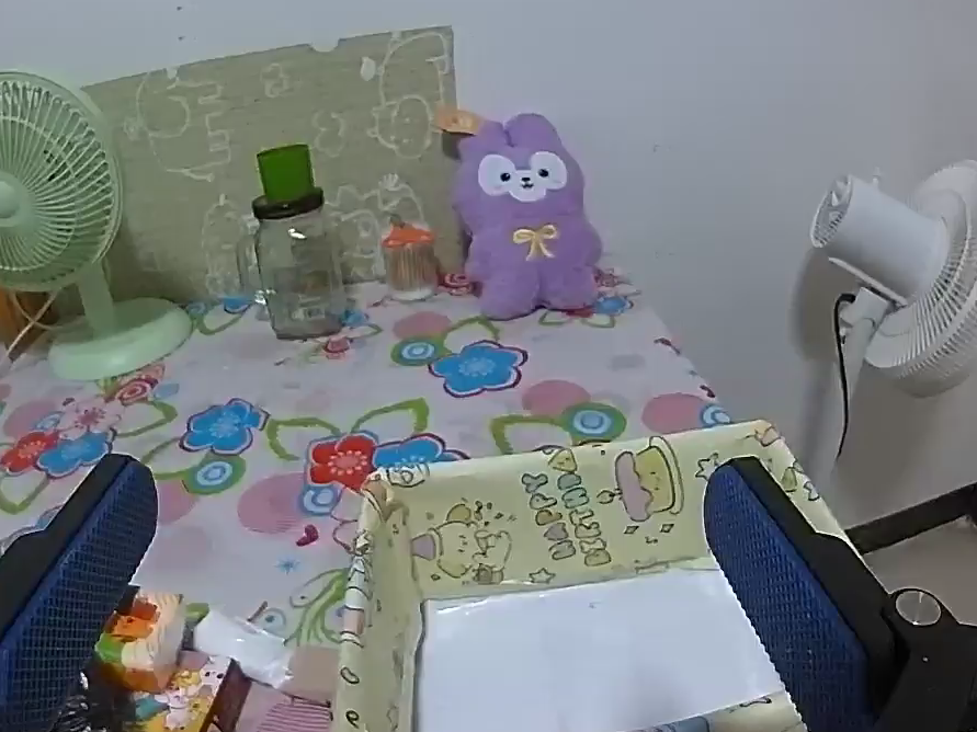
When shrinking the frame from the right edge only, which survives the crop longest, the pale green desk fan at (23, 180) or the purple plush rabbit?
the pale green desk fan
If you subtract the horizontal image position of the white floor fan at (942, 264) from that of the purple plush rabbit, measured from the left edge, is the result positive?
no
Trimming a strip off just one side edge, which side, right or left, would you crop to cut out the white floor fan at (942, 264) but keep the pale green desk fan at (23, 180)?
right
